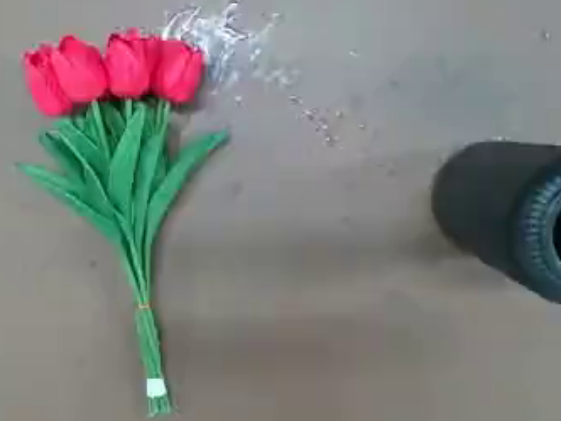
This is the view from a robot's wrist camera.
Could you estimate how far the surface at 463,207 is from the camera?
49.4 centimeters
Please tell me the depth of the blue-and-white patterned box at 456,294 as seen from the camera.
Not in this picture
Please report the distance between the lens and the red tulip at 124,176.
52.6 centimeters
